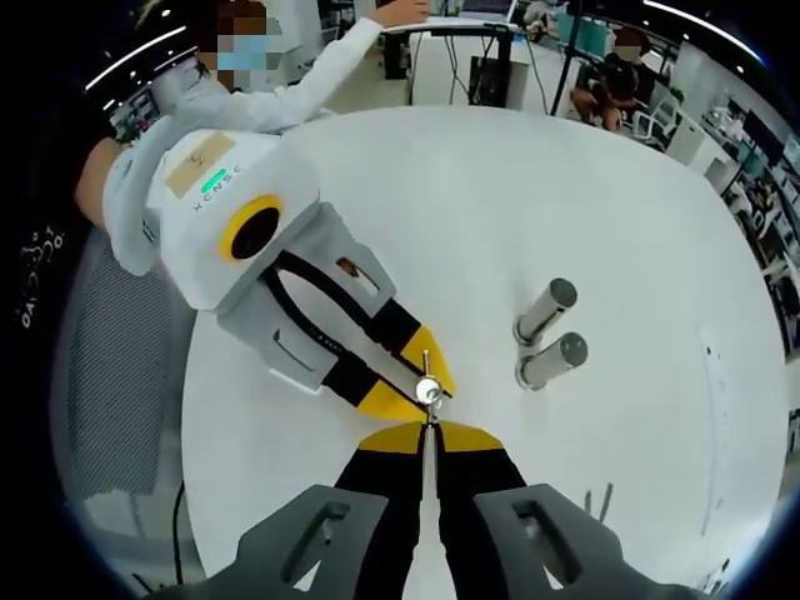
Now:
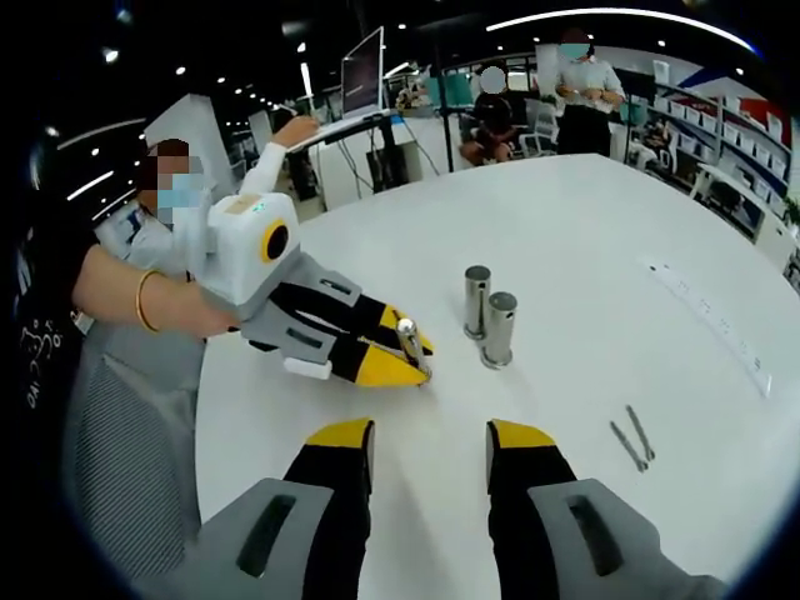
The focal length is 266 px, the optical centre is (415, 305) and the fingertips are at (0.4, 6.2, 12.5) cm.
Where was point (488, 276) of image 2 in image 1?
[570, 303]
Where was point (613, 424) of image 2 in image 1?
[588, 493]
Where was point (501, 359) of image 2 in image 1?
[534, 383]
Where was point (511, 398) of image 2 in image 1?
[524, 425]
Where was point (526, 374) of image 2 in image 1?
[550, 408]
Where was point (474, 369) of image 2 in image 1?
[503, 378]
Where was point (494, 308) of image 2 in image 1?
[562, 352]
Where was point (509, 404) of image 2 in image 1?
[516, 432]
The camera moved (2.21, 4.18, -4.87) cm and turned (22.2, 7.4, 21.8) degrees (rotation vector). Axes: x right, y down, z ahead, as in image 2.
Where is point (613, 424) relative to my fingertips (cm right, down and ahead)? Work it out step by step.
Same point in image 1: (588, 493)
Lens distortion: too large to triangulate
Depth by eye ≈ 14.6 cm
Right of the camera ≈ 15.0 cm
Down from the camera ≈ 9.0 cm
Offset = (right, down, depth) - fingertips = (15.0, 9.0, 14.6) - (0.4, 6.2, 12.5) = (14.6, 2.8, 2.1) cm
Between the fingers? no
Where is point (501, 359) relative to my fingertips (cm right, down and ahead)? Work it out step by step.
Same point in image 1: (534, 383)
Lens distortion: small
Without the rotation = (534, 383) rotated by (-22.2, -7.4, -21.8) degrees = (554, 450)
Disparity in y = 450 - 359 = 91 px
Pixels from centre = 450 - 305 = 145 px
Depth = (focal length × move down - pixels from centre × move ahead) / disparity = (266 × 4.18 - 145 × (-4.87)) / 91 = (1111.88 - (-706.15)) / 91 = 1818.03 / 91 = 20.0 cm
Right of the camera ≈ 6.8 cm
Down from the camera ≈ 4.2 cm
Offset = (right, down, depth) - fingertips = (6.8, 4.2, 20.0) - (0.4, 6.2, 12.5) = (6.4, -2.0, 7.5) cm
Between the fingers? no
